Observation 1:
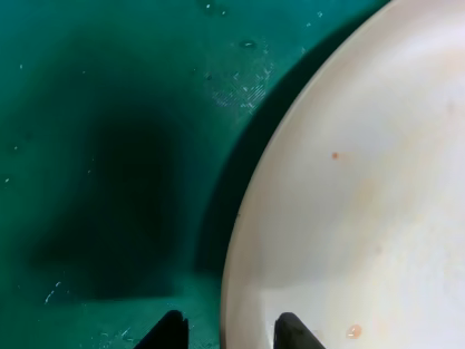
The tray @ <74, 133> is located 6.6 cm from the end effector's fingertips.
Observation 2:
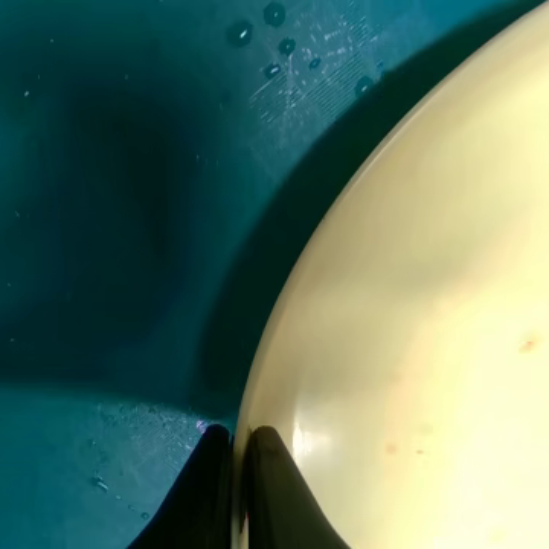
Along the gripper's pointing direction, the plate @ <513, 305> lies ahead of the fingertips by 2.1 cm.
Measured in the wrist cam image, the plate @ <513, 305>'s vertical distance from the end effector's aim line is 2.0 cm up.
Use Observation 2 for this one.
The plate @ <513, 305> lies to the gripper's right.
